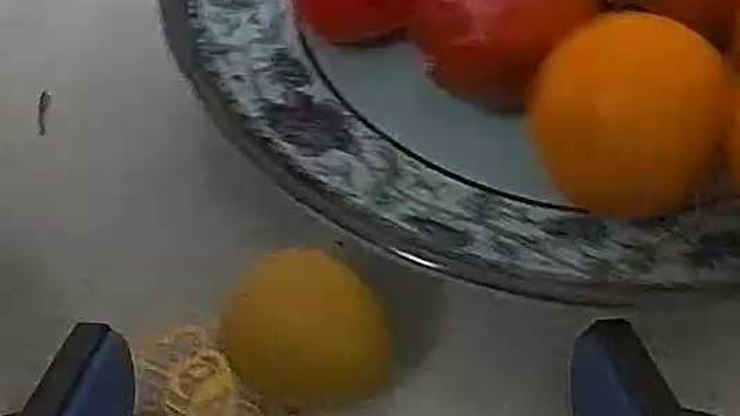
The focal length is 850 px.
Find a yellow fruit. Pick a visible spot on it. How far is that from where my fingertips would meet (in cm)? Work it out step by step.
Where the fingertips would meet: pixel (364, 350), depth ≈ 12.9 cm
Yellow fruit: pixel (303, 338), depth ≈ 11.1 cm
Ahead = object depth − fingertip depth = 11.1 − 12.9 = -1.8 cm
Right of the fingertips ≈ -0.8 cm
Down from the fingertips ≈ -0.7 cm
Straight-line distance = √(ahead² + right² + down²) = √((-1.8)² + (-0.8)² + (-0.7)²) = 2.1 cm
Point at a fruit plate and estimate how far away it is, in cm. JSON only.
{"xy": [411, 170], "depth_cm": 14.2}
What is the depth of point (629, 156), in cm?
11.7
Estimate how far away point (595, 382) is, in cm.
10.5
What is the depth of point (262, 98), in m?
0.147
